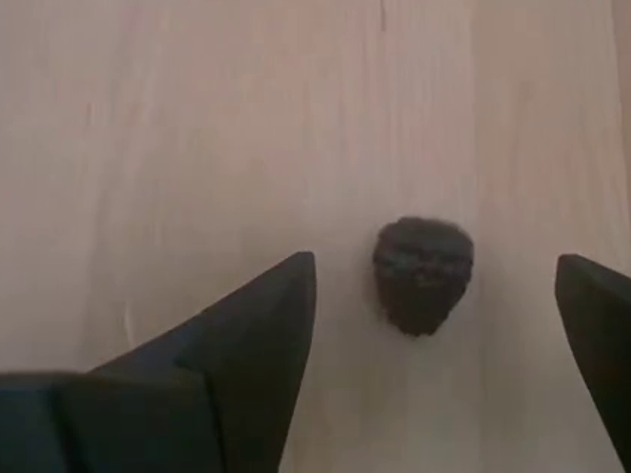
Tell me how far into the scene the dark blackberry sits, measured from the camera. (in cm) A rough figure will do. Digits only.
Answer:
12
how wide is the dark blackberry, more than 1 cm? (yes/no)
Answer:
Yes
